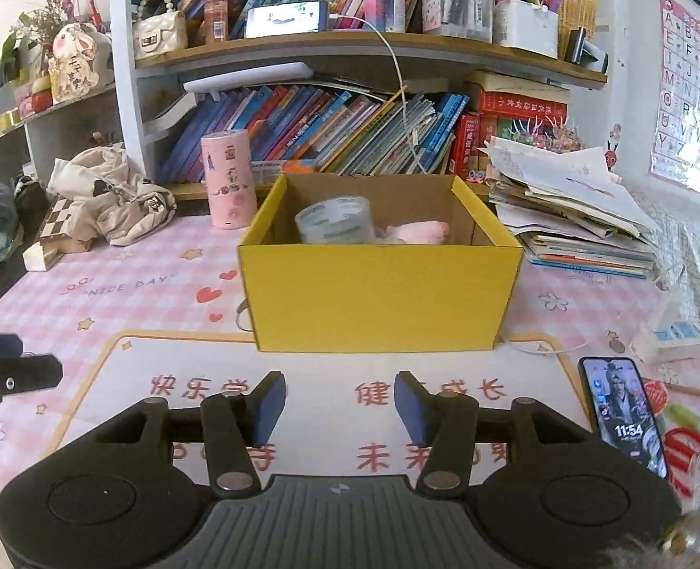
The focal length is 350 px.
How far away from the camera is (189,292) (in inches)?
16.60

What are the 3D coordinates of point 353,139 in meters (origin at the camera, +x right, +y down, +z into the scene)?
(0.007, -0.278, 0.635)

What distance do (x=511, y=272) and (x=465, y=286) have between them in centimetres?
4.4

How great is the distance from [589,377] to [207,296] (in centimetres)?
44.9

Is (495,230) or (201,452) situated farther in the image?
(495,230)

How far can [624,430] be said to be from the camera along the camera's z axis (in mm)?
224

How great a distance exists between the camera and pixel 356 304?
30.3cm

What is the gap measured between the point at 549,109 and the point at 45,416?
95.2 centimetres

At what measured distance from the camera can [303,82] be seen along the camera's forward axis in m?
0.586

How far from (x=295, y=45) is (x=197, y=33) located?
20.0cm

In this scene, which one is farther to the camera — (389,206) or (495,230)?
(389,206)

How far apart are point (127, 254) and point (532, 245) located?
0.659 meters

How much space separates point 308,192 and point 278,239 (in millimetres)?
94

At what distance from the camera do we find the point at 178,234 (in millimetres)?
568

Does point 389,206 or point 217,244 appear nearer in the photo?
point 389,206

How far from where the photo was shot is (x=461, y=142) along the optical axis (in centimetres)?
63.9

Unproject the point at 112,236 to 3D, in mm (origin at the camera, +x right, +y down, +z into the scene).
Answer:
(-437, -92, 541)

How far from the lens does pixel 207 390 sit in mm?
293

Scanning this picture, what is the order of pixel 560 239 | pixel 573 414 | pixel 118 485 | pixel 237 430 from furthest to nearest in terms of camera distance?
1. pixel 560 239
2. pixel 573 414
3. pixel 237 430
4. pixel 118 485

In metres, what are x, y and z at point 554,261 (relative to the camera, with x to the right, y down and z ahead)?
(0.314, -0.038, 0.476)

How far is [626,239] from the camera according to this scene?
42.1 centimetres

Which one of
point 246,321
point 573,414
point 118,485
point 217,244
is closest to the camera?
point 118,485

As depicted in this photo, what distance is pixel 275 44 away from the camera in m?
0.510
